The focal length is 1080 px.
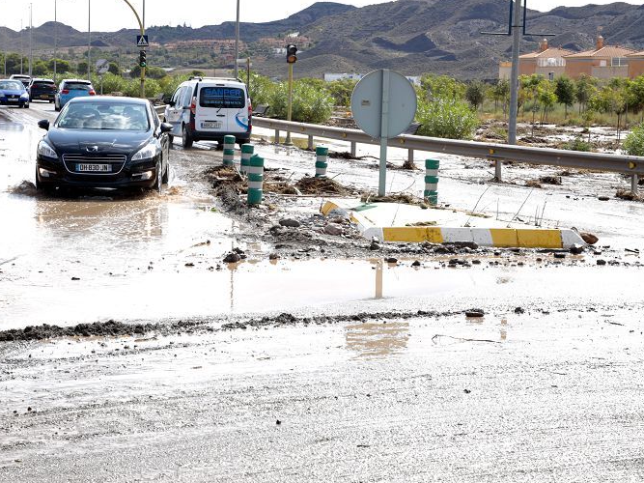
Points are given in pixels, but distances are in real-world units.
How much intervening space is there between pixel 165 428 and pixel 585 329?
4133mm

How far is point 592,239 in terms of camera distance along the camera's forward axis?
13.6 meters

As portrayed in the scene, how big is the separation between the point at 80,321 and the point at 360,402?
288 centimetres

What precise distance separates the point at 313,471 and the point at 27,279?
5745 mm

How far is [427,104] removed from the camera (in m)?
36.4

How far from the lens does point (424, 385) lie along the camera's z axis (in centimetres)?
668

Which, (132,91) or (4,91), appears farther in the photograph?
(132,91)

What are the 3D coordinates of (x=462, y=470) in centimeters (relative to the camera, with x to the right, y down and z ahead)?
(66, 108, 515)

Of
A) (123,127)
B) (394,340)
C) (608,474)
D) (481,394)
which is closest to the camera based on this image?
(608,474)

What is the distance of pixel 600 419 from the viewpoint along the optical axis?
6.07 metres

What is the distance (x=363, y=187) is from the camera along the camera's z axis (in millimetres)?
20404

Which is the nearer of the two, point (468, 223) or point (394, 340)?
point (394, 340)

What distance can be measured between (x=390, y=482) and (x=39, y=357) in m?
3.03

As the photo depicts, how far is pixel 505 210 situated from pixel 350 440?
1232 centimetres

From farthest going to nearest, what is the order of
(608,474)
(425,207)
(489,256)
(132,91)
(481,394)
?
(132,91), (425,207), (489,256), (481,394), (608,474)

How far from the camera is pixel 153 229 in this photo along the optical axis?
45.9ft

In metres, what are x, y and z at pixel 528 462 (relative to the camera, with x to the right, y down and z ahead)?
(1.00, 1.06, 5.32)

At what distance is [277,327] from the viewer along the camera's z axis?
8307 millimetres

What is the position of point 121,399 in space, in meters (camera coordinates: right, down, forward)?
(-1.14, 0.89, 6.11)

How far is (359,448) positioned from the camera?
17.7 feet

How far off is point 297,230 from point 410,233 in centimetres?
139

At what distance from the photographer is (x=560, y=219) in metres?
16.4

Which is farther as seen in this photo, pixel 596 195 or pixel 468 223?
pixel 596 195
